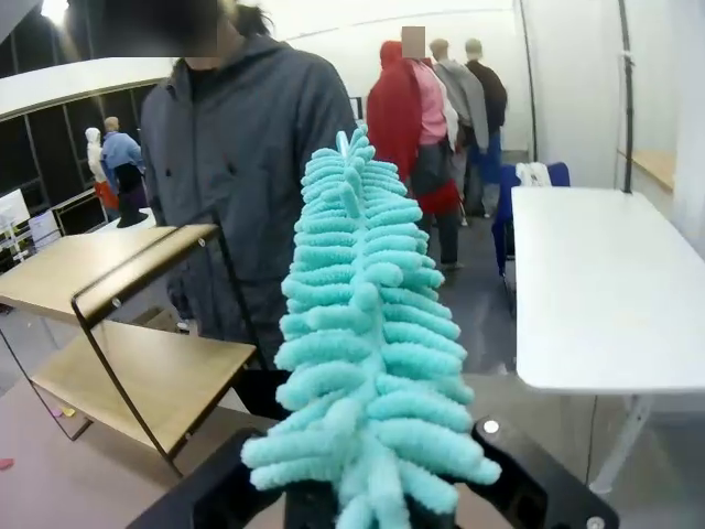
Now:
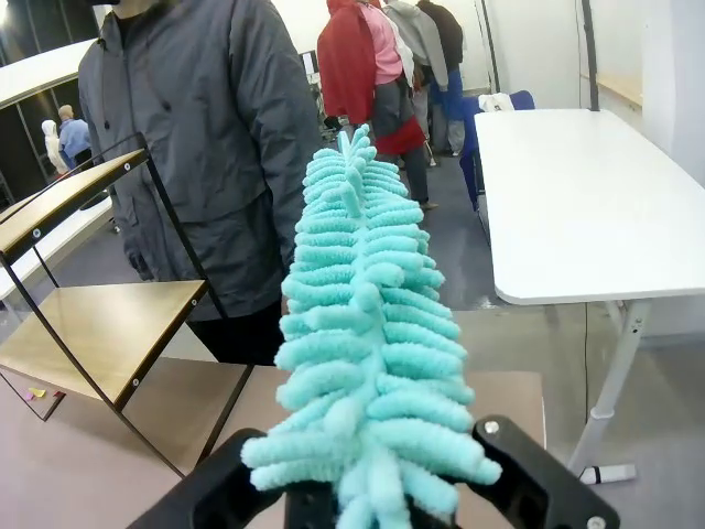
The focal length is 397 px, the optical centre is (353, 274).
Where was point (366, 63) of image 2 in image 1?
[412, 122]
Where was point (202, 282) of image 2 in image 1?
[254, 348]
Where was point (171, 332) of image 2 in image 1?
[222, 393]
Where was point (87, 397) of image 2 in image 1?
[139, 442]
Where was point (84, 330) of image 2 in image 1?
[133, 372]
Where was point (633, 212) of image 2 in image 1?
[653, 307]
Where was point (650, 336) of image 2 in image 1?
[657, 413]
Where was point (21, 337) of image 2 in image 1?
[63, 364]
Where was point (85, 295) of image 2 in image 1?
[130, 335]
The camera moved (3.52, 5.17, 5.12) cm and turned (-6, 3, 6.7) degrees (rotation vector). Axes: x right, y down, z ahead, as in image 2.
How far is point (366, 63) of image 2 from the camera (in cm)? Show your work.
In image 1: (412, 122)
Lens distortion: too large to triangulate
Depth ≈ 192.9 cm
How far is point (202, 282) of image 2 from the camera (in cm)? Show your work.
In image 1: (254, 348)
Lens distortion: too large to triangulate
Depth ≈ 46.8 cm
